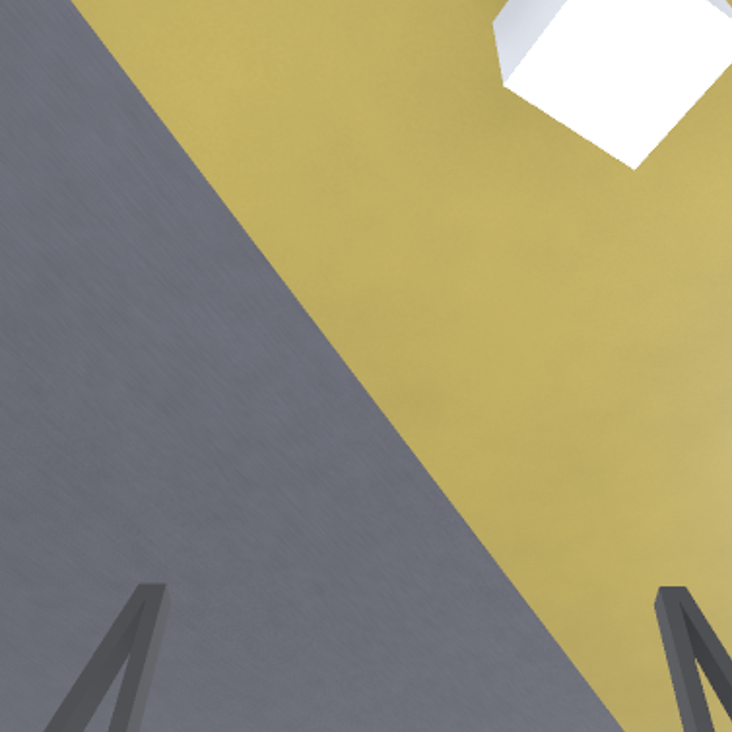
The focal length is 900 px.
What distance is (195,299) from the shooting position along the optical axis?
1311 millimetres

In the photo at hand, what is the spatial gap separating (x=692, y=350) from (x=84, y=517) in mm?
1557

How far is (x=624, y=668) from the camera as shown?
325 millimetres

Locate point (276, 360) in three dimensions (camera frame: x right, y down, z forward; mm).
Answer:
(-135, -10, 1380)

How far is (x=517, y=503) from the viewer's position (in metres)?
0.27

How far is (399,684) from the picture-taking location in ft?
6.50

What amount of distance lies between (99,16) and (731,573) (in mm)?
243

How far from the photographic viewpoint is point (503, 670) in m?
1.93

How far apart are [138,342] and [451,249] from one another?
1215 mm

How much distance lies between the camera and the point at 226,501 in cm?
160.3

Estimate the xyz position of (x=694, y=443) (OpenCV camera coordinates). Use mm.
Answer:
(92, 22, 248)

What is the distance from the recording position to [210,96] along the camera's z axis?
18.7 cm

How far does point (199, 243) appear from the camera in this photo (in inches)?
49.03

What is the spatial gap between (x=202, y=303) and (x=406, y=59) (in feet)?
3.81
